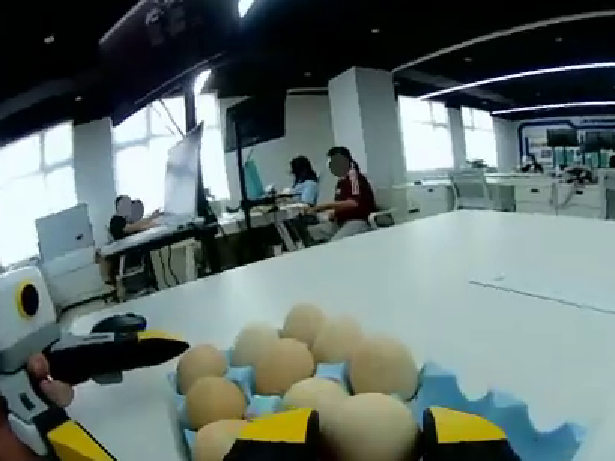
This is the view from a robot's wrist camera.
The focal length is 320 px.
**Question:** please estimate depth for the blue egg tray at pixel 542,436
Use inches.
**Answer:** 3.8 inches

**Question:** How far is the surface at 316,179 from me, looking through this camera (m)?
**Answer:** 2.834 meters

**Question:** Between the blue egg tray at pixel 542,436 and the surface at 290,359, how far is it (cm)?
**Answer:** 15.2 centimeters

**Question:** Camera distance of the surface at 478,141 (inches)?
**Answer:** 216.0 inches

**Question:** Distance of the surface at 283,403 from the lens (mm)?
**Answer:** 142 millimeters

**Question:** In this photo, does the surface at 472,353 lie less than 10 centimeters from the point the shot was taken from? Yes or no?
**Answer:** No

